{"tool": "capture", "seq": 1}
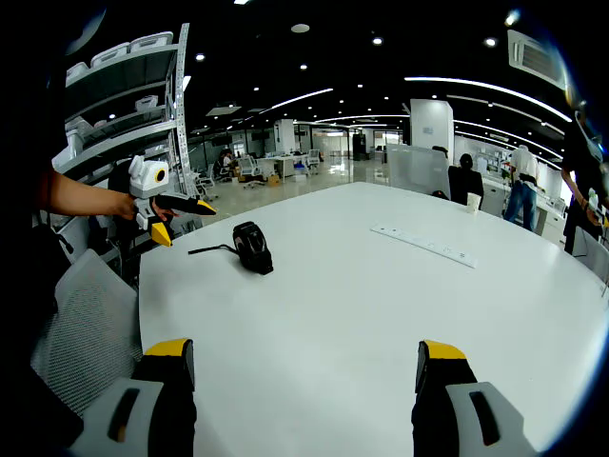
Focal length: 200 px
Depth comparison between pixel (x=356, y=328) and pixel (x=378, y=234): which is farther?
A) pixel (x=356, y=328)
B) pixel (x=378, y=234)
B) pixel (x=378, y=234)

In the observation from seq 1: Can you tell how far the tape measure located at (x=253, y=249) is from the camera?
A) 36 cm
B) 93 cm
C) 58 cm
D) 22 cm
A) 36 cm

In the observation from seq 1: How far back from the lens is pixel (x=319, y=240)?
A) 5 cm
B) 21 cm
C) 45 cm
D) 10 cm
C) 45 cm

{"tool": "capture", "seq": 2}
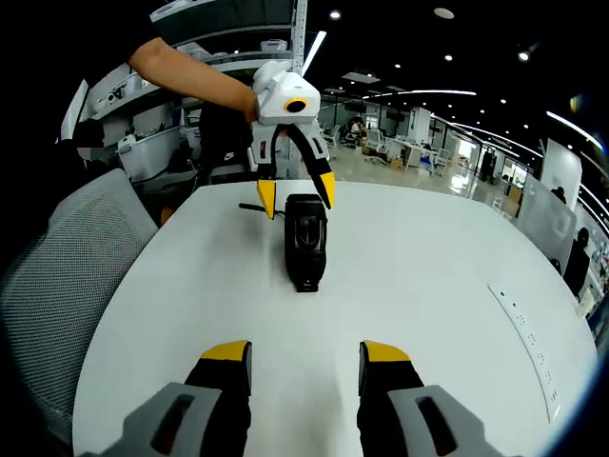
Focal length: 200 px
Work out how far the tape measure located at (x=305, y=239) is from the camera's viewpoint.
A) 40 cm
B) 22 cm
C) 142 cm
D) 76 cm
B) 22 cm

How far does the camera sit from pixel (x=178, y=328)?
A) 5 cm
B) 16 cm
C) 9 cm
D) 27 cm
B) 16 cm

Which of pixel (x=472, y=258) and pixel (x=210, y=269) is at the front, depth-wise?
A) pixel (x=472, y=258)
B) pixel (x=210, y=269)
B) pixel (x=210, y=269)

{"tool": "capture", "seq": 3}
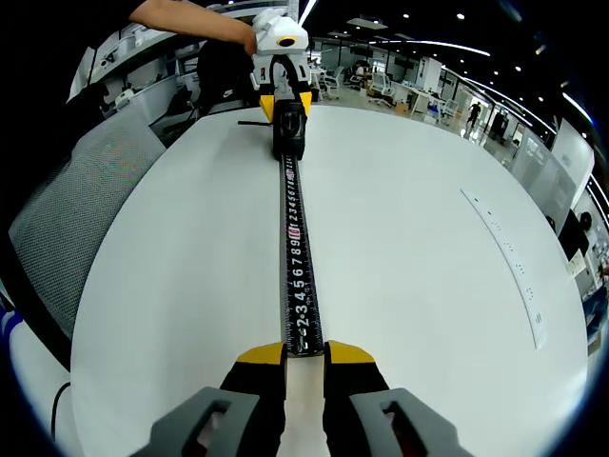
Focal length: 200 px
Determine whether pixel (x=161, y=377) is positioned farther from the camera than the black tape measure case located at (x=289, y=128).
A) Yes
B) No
B) No

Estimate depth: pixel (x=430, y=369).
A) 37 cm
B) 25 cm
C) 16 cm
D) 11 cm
D) 11 cm

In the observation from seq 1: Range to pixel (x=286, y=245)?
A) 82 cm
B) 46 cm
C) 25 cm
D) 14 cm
B) 46 cm

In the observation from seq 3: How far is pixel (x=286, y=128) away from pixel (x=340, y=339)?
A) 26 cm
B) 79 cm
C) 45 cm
A) 26 cm

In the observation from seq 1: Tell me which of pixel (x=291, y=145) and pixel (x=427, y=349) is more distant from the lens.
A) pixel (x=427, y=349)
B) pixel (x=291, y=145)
B) pixel (x=291, y=145)

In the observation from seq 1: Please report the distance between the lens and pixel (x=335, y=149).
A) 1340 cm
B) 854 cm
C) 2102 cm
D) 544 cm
D) 544 cm

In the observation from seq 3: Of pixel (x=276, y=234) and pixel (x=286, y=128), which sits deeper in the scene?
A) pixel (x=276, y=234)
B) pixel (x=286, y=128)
B) pixel (x=286, y=128)

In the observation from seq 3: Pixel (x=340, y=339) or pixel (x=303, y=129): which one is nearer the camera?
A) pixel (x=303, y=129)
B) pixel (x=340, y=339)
B) pixel (x=340, y=339)

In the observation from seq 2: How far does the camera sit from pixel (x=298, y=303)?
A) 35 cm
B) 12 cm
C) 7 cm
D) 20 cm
D) 20 cm

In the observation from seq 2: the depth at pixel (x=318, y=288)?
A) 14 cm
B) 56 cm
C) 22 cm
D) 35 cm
C) 22 cm

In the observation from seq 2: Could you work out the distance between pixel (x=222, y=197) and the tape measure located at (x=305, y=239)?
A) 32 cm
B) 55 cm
A) 32 cm

